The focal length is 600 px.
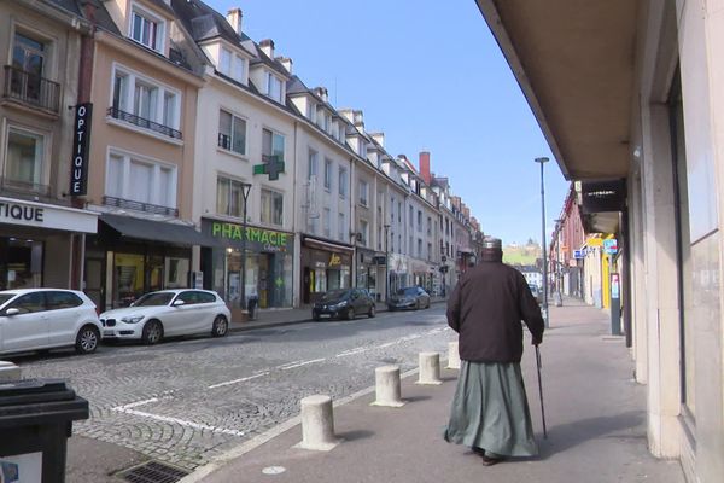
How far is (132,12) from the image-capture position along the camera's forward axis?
22.0 meters

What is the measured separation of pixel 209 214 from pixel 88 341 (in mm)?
12470

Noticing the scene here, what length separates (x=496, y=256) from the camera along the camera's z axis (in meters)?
5.25

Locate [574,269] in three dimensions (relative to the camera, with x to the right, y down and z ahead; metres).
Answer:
(21.01, 2.80, 59.44)

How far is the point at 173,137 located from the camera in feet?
77.0

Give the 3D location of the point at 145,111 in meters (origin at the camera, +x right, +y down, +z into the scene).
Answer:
(-8.13, -4.87, 22.62)

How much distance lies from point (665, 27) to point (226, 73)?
25576mm

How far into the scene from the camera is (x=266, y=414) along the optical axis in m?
7.52

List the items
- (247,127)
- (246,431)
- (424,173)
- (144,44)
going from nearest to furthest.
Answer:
(246,431) < (144,44) < (247,127) < (424,173)

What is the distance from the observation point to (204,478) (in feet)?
16.0

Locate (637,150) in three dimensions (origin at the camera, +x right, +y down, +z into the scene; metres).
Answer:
(2.63, -0.87, 5.76)

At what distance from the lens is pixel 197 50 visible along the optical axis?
2544 cm

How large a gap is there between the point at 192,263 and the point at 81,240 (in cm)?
557

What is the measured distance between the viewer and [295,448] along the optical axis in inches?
219

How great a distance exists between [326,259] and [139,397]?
92.9 ft

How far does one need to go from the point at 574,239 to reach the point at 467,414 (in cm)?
4696

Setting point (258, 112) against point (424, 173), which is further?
point (424, 173)

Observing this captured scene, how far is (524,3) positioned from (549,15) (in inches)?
12.4

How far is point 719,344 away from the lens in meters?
2.45

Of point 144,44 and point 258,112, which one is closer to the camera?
point 144,44

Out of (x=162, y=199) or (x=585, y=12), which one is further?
(x=162, y=199)

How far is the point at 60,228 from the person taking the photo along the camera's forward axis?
1766cm

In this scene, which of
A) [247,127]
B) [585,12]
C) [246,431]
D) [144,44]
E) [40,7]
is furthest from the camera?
[247,127]
